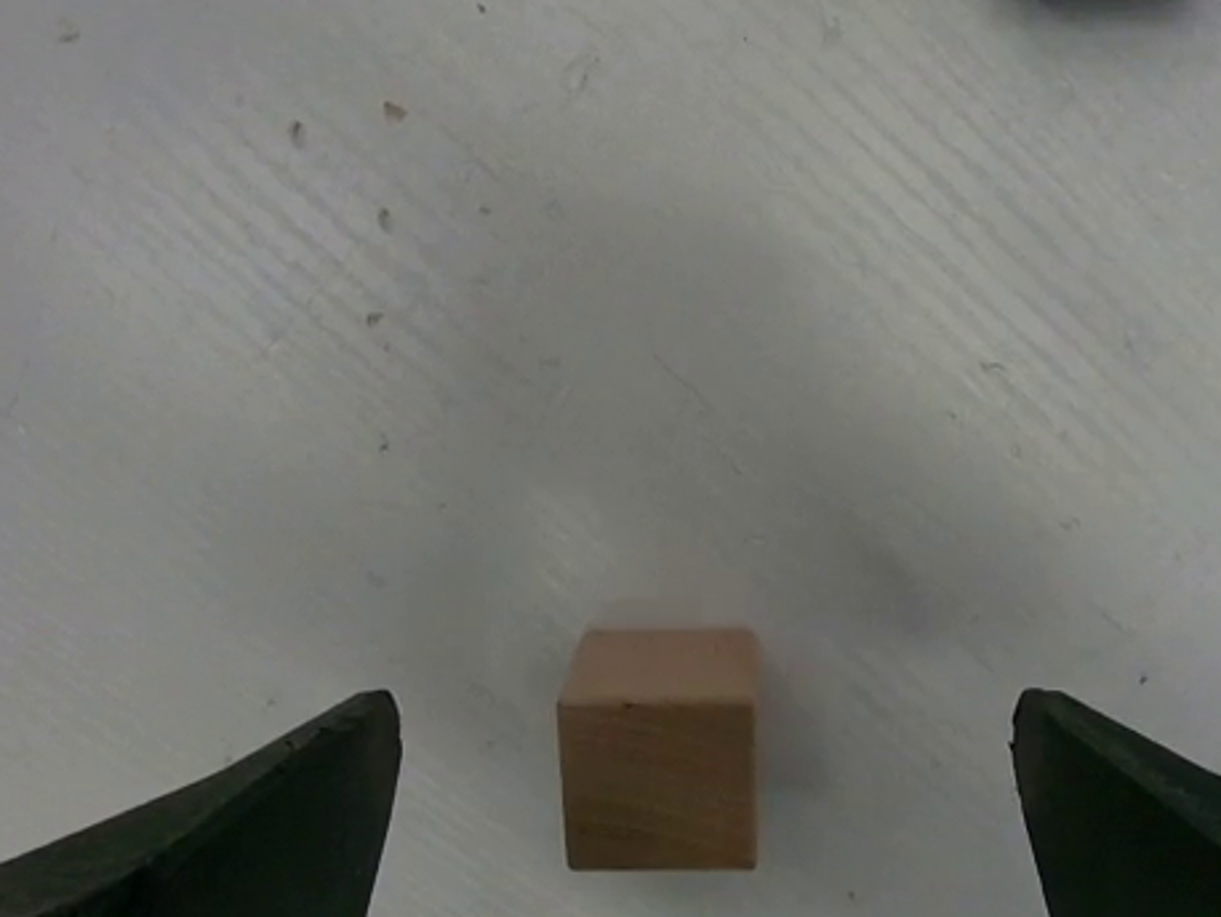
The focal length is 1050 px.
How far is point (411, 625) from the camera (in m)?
0.178
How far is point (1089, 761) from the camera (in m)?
0.113
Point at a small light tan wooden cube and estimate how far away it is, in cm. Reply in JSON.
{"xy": [662, 745], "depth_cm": 15.1}
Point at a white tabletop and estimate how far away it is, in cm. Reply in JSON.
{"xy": [249, 310], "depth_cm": 16.4}
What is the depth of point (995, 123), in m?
0.154
